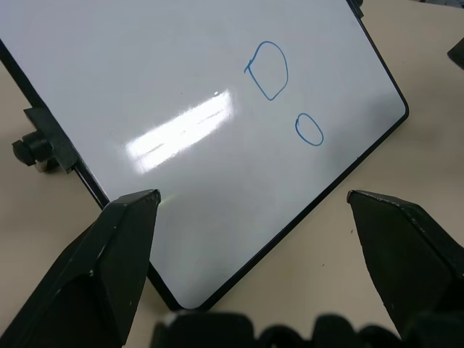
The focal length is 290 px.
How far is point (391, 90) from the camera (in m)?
0.28
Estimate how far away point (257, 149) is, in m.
0.19
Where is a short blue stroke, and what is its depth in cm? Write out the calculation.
Position in the image: (264, 43)
Edges: (254, 54), (286, 85)
Span in the image = √((286 − 254)² + (85 − 54)²) = 45 px
Actual span ≈ 3.3 cm
Depth = focal length × actual span / span in the image = 290 × 3.3 / 45 = 21.3 cm
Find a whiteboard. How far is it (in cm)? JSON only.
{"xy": [235, 106], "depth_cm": 19.0}
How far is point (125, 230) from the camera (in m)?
0.07
